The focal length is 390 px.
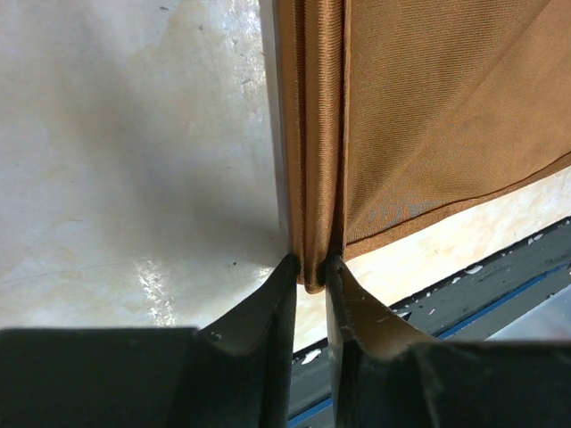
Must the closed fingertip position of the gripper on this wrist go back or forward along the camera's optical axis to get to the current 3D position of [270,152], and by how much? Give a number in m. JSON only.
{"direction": "back", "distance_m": 0.031}

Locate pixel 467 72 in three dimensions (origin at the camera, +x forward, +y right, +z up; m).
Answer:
(0.131, 0.065, 0.050)

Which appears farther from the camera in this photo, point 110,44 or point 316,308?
point 316,308

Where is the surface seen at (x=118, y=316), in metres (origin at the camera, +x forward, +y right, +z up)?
(0.127, -0.053, -0.033)

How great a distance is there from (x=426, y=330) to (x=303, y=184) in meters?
0.189

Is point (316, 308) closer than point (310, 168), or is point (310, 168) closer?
point (310, 168)

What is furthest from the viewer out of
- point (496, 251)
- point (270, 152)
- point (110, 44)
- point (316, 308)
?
point (496, 251)

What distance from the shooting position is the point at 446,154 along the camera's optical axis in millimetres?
154

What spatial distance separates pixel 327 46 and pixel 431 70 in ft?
0.151

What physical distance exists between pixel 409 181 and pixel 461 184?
38mm

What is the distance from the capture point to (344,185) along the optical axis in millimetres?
127

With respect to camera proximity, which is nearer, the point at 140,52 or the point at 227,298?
the point at 140,52

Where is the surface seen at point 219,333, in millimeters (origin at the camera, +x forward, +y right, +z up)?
(76, -13, -24)

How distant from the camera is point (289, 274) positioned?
0.121 metres

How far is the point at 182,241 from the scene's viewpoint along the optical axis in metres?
0.121

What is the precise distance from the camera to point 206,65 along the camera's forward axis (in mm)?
94

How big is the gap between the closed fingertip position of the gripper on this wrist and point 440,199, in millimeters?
69

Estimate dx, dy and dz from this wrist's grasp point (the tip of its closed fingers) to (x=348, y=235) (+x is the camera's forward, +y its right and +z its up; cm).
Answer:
(0.1, 1.5, 1.1)

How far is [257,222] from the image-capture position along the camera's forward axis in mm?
132

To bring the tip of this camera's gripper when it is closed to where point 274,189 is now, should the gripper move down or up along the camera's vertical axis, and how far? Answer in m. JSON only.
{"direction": "up", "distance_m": 0.027}

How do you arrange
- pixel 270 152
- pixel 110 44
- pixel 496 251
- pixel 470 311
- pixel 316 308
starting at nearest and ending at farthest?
pixel 110 44, pixel 270 152, pixel 316 308, pixel 496 251, pixel 470 311

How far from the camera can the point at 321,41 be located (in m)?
0.097

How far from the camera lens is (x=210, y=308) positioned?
0.146m

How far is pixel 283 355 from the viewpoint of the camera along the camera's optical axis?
0.280 feet

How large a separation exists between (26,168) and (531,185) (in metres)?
0.241

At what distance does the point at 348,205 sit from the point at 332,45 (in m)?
0.059

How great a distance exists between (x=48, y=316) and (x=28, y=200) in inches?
1.59
